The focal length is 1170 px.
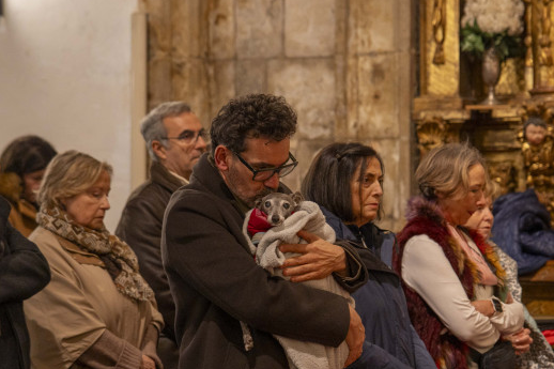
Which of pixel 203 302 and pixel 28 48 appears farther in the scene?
pixel 28 48

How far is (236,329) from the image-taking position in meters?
2.84

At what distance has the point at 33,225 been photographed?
5.13 metres

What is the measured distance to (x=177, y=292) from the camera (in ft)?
9.50

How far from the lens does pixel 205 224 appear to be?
280cm

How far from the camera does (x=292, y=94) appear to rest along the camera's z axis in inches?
272

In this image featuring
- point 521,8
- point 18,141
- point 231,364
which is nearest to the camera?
point 231,364

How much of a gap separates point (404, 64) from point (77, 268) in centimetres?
322

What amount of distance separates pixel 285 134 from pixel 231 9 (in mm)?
4294

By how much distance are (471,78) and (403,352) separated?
364 cm

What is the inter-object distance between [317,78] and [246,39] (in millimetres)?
505

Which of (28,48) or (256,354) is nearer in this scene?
(256,354)

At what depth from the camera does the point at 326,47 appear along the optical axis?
6842mm

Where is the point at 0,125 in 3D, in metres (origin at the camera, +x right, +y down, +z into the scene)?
(-1.74, -0.37, 7.42)

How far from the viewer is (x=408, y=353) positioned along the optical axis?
3.55 m

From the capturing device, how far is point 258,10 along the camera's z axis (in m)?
6.98

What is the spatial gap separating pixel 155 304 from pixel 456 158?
1175 mm

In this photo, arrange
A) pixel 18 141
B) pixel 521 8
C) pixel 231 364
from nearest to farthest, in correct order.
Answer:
pixel 231 364 → pixel 18 141 → pixel 521 8

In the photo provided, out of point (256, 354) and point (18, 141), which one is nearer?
point (256, 354)

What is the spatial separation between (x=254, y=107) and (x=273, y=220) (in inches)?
11.1

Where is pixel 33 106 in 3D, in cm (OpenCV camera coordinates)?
(-152, -49, 735)

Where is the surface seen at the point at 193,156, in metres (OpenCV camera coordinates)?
(-0.32, -0.11, 4.54)

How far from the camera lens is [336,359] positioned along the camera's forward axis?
284 centimetres
